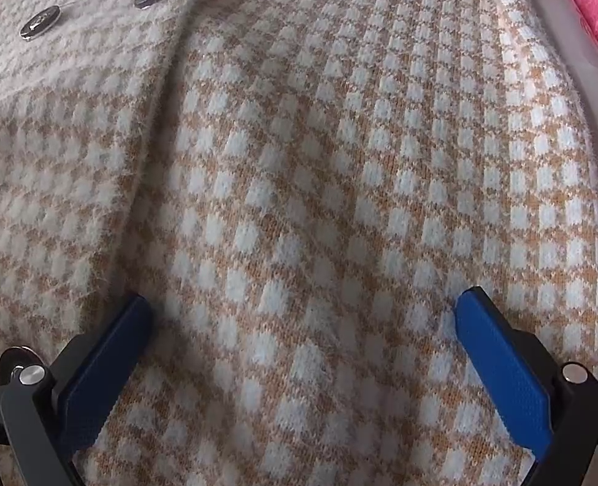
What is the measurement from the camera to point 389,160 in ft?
0.404

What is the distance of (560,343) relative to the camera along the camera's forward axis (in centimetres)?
9.8

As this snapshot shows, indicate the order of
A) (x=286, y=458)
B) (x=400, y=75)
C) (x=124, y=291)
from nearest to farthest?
(x=286, y=458) → (x=124, y=291) → (x=400, y=75)

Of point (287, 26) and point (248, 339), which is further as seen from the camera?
point (287, 26)

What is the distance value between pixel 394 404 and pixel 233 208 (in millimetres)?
75

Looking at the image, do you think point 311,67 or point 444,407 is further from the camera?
point 311,67

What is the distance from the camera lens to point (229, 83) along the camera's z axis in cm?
12.2

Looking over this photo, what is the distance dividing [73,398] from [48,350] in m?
0.049

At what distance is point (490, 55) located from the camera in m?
0.142

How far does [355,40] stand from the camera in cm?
14.0

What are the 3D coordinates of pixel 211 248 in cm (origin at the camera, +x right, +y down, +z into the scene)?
(-2.6, 0.2, 10.9)

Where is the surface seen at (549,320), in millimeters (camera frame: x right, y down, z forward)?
(82, 28, 103)

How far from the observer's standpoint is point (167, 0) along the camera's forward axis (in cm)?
13.6

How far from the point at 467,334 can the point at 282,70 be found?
11.1 cm

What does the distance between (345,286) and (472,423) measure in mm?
60

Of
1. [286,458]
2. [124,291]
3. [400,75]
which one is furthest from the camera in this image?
[400,75]

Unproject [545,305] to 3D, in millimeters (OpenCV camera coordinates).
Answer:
(81, 23, 105)

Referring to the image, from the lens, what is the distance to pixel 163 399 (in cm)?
10.0

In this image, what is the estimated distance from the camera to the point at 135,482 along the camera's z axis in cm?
9.2

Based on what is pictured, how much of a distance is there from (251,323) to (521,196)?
10.3 centimetres

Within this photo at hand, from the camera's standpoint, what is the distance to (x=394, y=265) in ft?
0.371

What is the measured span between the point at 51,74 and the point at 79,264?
0.284 feet

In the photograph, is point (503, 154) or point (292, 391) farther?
point (503, 154)
